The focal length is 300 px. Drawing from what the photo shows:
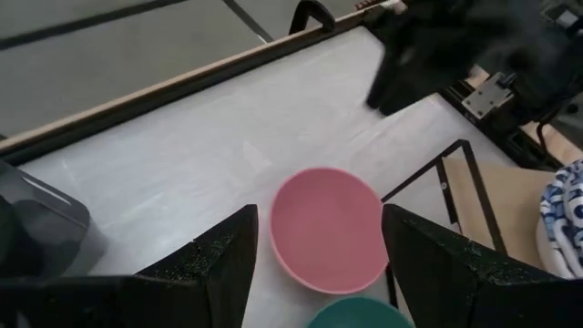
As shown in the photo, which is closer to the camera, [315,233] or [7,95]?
[315,233]

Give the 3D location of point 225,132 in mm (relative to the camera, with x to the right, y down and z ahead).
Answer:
(-109, -55, 466)

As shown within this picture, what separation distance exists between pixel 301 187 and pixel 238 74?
0.870ft

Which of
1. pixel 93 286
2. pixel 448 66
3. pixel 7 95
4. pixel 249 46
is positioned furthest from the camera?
pixel 249 46

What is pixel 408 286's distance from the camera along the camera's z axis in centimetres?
8.7

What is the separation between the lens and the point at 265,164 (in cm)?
45.3

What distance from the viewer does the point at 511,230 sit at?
11.70 inches

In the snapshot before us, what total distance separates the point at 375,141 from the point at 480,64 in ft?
0.99

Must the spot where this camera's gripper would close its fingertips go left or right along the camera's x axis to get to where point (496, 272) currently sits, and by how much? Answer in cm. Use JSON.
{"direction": "right", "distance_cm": 3.0}

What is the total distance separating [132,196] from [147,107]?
14.4 cm

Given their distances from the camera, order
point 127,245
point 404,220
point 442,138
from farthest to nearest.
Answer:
point 442,138 > point 127,245 > point 404,220

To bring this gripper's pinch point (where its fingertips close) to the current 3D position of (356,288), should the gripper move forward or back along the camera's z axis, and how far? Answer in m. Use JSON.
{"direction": "forward", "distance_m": 0.216}

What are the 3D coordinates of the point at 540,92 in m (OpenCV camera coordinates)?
(0.413, -0.125, 0.488)

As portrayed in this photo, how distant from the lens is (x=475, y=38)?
0.21 meters

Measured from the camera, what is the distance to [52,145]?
38.2cm

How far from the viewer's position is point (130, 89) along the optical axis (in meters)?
1.41

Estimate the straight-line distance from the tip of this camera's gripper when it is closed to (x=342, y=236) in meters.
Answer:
0.31

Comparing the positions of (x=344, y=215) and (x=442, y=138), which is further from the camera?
(x=442, y=138)

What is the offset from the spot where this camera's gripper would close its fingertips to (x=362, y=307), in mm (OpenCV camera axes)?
(65, 136, 214)

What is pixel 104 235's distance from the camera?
350mm

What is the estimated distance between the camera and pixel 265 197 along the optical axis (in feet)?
1.39

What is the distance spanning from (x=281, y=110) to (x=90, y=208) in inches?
12.36

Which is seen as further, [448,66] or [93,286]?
[448,66]

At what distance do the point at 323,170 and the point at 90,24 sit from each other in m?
1.79

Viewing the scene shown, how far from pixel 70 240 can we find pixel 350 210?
31.3cm

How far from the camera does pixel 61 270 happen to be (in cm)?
27.6

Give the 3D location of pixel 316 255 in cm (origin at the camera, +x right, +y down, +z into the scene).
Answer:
(2.9, 11.6, 38.5)
